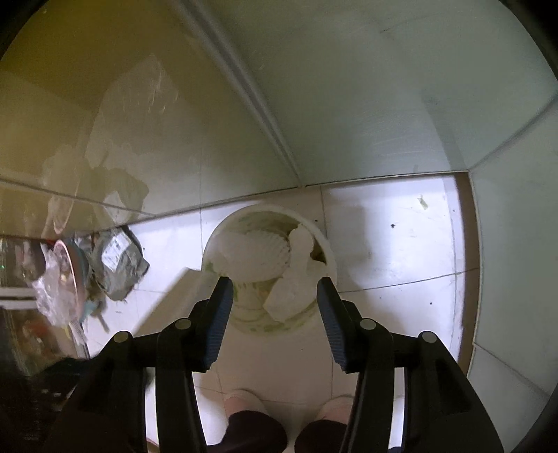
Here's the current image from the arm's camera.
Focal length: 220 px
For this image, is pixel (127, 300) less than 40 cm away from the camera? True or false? false
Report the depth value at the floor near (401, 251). The depth is 37.4 cm.
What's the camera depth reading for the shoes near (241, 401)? It's 40.9 cm away.
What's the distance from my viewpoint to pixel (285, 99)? Depth: 14.0 cm.
